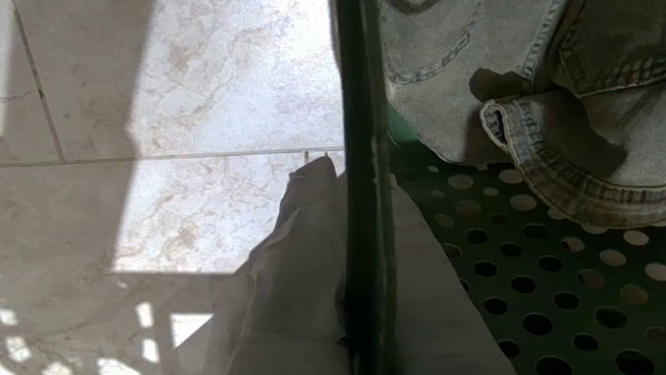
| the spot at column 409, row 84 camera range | 14.4 in. |
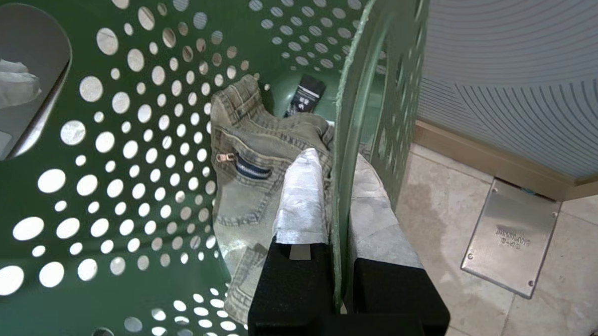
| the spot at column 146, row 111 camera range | 11.1 in. |
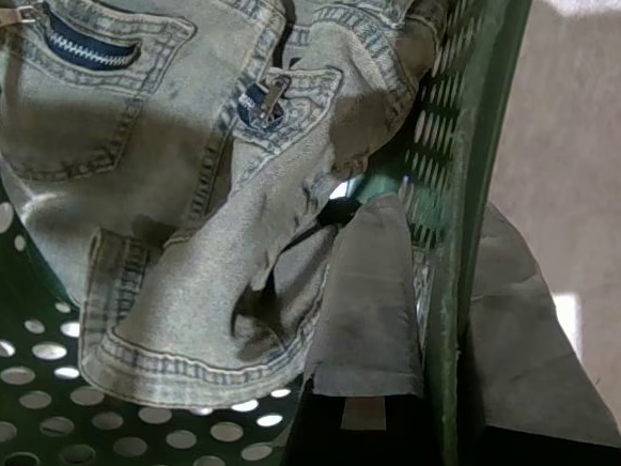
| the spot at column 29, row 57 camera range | 14.2 in. |
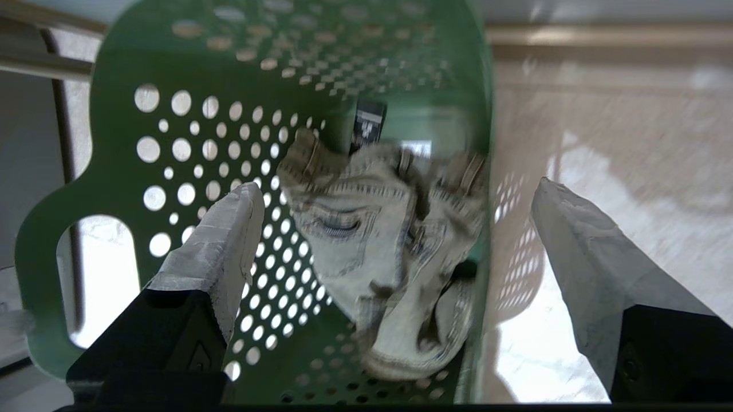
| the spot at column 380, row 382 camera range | 16.3 in. |
